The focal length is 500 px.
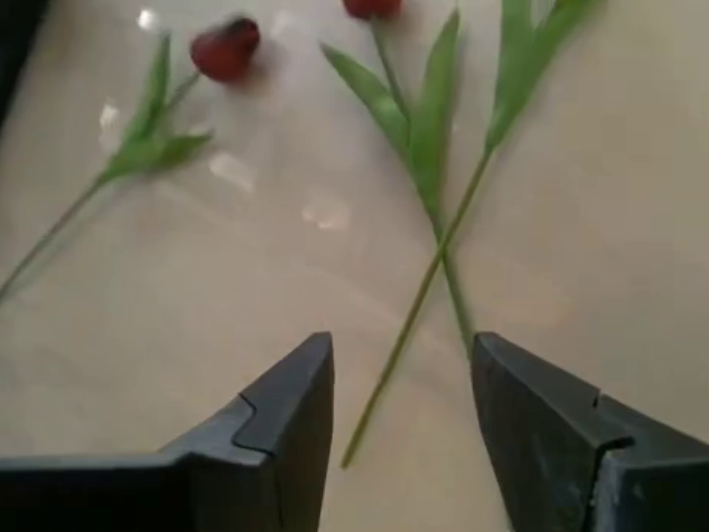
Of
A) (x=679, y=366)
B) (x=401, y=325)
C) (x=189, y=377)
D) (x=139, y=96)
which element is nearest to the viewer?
(x=679, y=366)

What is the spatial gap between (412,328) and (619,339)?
0.098 m

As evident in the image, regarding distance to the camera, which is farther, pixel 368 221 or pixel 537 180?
pixel 368 221

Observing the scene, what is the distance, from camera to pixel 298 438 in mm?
69

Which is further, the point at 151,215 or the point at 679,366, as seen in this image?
the point at 151,215

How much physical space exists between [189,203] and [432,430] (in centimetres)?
21.2

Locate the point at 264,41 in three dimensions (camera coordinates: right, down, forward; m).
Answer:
(-0.057, -0.143, 0.316)

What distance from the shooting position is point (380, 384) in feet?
0.866

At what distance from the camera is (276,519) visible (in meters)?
0.060

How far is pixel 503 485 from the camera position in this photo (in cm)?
8.8

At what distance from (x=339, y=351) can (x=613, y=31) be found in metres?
0.211

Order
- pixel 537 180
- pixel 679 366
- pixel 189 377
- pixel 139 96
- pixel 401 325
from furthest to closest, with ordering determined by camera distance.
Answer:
pixel 139 96 > pixel 189 377 > pixel 401 325 > pixel 537 180 > pixel 679 366

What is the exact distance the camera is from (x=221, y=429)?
65 mm

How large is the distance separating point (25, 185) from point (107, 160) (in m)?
0.100

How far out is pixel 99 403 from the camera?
0.356 meters

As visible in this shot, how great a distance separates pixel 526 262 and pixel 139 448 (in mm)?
279

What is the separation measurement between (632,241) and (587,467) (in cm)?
18.8

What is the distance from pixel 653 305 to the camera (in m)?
0.213

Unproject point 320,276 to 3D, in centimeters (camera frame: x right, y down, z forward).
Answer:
(-1.9, 0.6, 28.5)

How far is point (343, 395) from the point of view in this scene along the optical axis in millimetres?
273

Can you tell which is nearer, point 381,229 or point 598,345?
point 598,345

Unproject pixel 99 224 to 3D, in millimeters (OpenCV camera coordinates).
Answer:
(-189, -31, 370)

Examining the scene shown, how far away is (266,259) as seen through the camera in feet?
0.992
